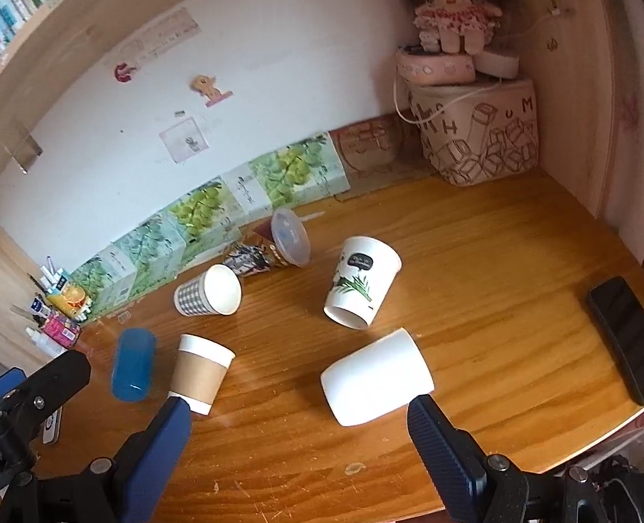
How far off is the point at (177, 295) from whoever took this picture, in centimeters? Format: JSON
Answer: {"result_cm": 43}
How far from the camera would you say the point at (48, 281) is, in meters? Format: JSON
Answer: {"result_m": 0.53}
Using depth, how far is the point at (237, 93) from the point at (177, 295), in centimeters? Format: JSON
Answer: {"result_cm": 34}
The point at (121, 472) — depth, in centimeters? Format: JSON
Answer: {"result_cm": 6}
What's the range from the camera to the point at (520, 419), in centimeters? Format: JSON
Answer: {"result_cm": 21}
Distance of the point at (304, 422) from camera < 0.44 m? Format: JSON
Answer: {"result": true}
